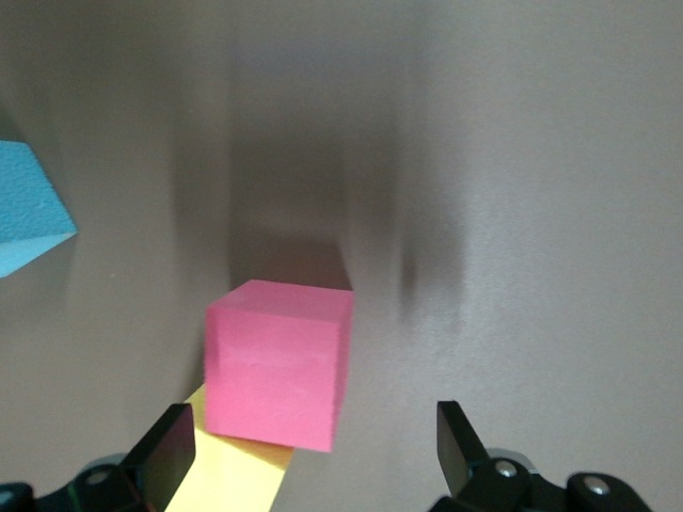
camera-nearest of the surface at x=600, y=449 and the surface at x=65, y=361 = The surface at x=600, y=449.
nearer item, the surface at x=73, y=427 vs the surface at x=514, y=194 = The surface at x=514, y=194.
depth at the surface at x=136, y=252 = 9.5 inches.
